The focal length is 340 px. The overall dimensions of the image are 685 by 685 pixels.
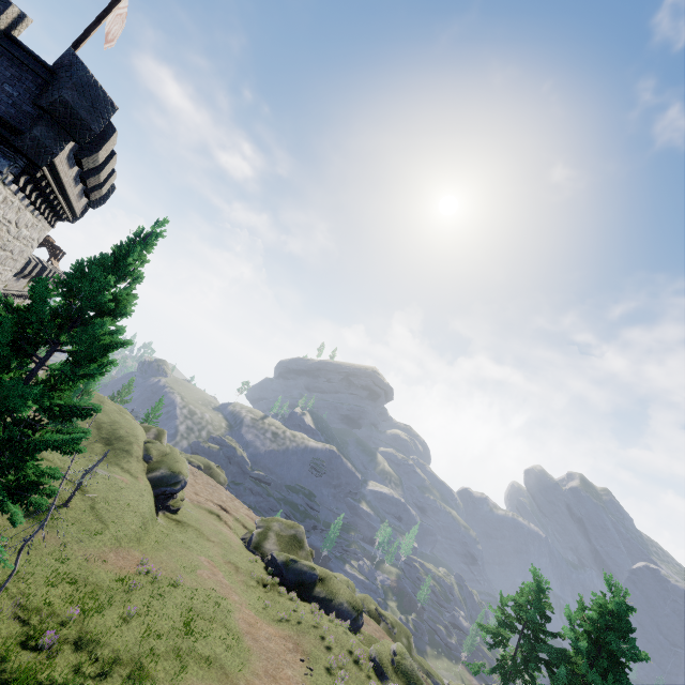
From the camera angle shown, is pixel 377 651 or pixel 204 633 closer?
pixel 204 633

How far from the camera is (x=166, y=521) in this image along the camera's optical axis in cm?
3816

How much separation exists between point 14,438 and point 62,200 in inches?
453

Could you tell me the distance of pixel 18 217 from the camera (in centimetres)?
1341

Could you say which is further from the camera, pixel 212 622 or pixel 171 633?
pixel 212 622

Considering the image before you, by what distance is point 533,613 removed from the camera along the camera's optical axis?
21453 millimetres

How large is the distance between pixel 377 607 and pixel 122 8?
69.5 m

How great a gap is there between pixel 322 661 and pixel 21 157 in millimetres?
31431

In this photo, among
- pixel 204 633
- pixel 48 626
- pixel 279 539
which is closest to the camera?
pixel 48 626

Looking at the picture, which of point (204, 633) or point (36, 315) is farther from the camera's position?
point (204, 633)

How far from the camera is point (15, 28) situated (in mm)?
10016

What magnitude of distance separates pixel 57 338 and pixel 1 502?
14.2 ft

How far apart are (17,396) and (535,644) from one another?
28.1 m

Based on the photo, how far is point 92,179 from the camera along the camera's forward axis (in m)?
15.1

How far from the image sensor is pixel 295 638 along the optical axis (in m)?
25.0

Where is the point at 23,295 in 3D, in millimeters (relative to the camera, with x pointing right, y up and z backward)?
(-34747, 5064, -37250)

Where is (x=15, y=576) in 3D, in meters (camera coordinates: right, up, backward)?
(-15.33, -10.97, -16.06)

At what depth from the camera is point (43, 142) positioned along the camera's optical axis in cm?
1047

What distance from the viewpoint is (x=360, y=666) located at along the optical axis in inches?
942

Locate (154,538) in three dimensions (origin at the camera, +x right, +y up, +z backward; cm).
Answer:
(-1650, -1725, -3008)

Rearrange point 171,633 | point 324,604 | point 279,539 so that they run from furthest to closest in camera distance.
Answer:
point 279,539 > point 324,604 > point 171,633

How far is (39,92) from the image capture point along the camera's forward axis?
10211mm

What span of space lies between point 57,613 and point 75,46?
23.1m
